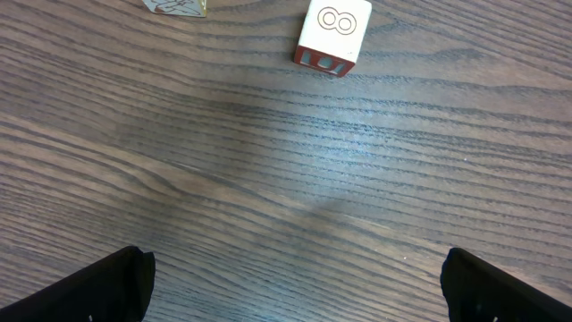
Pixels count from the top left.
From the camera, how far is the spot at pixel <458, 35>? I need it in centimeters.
17.6 cm
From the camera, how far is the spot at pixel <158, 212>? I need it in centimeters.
16.9 cm
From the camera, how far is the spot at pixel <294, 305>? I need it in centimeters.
17.5 cm
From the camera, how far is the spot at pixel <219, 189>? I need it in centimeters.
17.0 cm
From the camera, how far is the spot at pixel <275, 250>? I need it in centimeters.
17.3 cm
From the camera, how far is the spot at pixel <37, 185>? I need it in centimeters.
16.4 cm
